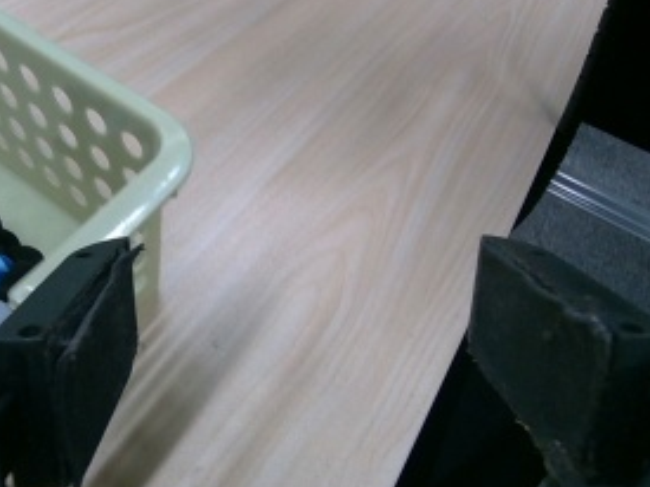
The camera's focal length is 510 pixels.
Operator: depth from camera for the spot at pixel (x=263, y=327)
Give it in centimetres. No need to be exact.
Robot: approximately 20 cm
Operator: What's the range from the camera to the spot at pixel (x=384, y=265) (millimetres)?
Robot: approximately 236 mm
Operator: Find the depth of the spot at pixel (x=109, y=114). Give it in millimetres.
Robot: approximately 146 mm
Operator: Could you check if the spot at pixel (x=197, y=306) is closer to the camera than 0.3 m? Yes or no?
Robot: yes
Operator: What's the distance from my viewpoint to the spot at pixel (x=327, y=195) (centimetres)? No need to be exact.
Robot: approximately 25 cm
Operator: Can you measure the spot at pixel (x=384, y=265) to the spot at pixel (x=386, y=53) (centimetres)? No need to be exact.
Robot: approximately 16 cm
